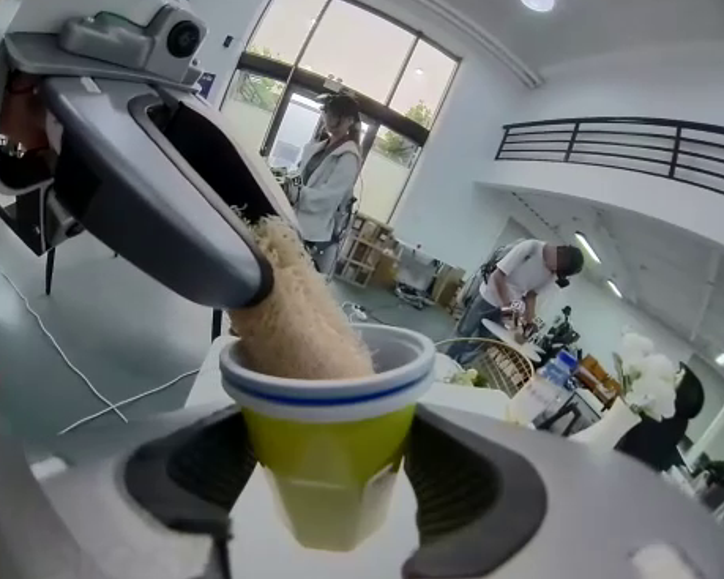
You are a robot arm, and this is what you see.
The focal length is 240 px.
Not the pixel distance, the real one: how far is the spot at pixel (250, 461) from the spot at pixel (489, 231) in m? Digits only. 5.370
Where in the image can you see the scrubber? (298, 311)
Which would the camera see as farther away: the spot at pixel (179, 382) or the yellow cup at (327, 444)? spot at pixel (179, 382)
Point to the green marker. no green marker in this image
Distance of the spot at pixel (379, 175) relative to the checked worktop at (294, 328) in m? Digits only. not in frame
